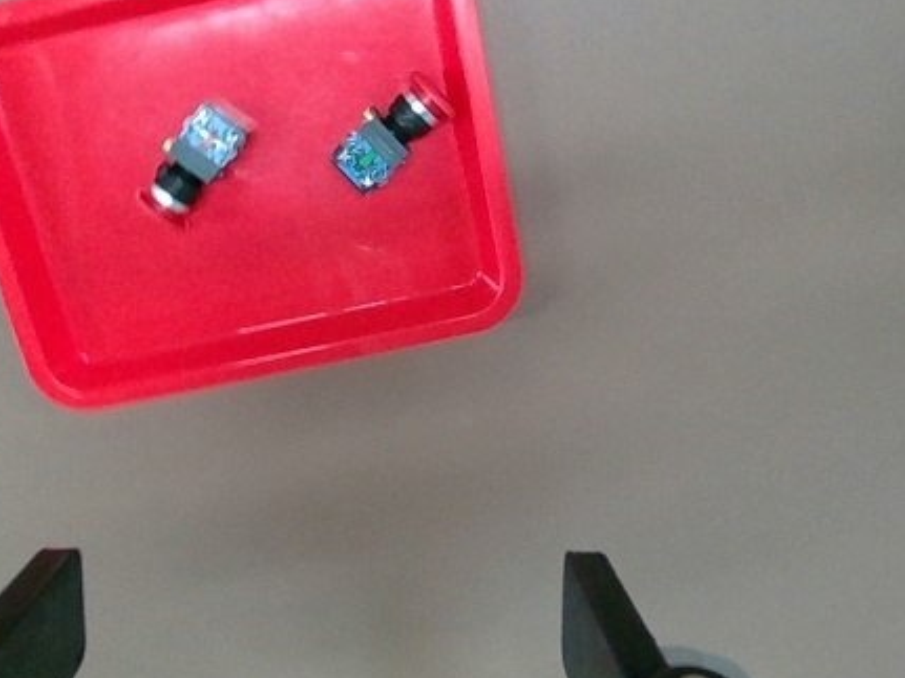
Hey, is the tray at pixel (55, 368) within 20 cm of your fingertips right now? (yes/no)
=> No
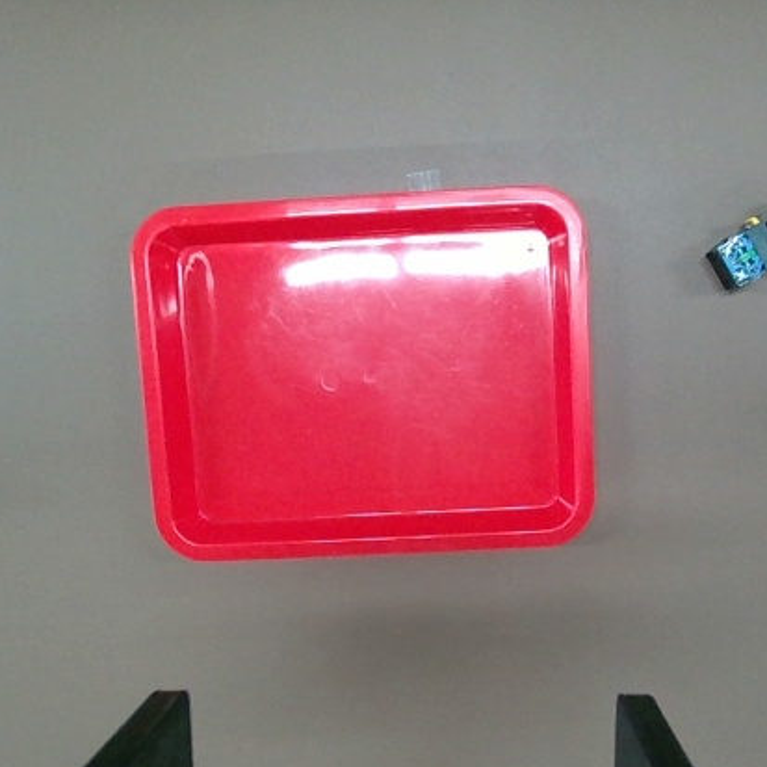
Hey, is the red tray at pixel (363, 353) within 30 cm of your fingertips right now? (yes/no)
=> No
